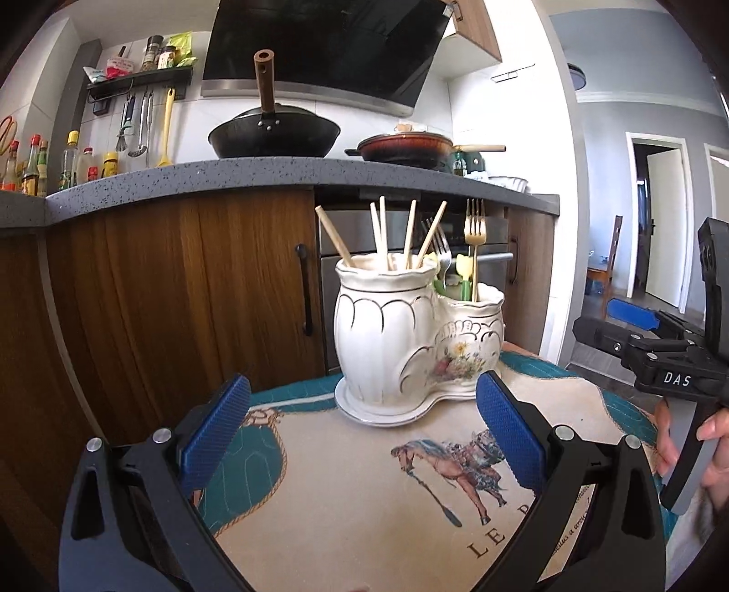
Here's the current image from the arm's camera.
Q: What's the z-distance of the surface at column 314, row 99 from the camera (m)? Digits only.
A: 0.874
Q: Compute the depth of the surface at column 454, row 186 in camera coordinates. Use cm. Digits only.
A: 54.9
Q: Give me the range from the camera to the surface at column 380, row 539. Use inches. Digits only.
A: 5.2
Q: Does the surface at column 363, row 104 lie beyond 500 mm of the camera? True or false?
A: true
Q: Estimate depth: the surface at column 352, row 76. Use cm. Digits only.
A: 83.4
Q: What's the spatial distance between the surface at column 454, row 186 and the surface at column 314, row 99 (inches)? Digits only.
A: 28.7
